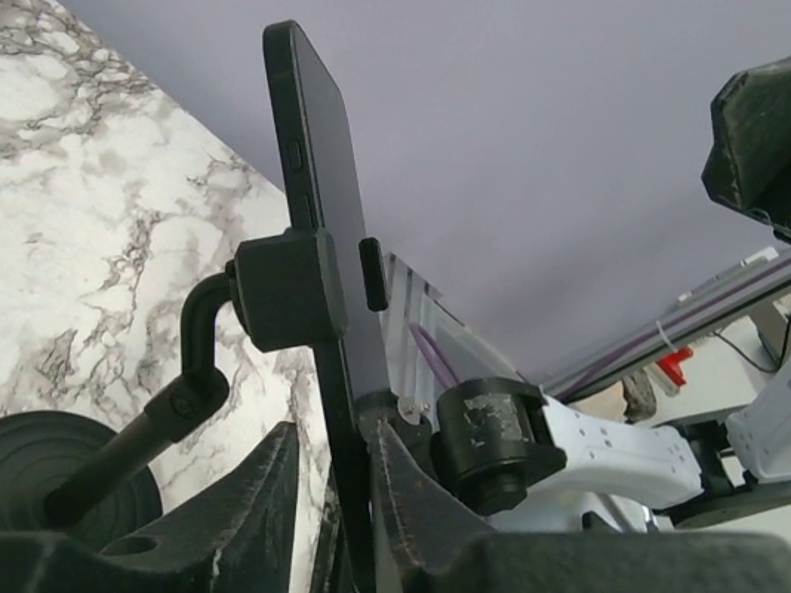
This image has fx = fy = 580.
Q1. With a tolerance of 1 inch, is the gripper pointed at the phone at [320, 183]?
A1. nope

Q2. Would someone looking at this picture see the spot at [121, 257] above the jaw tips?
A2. Yep.

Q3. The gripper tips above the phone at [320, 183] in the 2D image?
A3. Nope.

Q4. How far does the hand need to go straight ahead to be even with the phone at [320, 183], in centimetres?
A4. The phone at [320, 183] is 4 centimetres ahead.

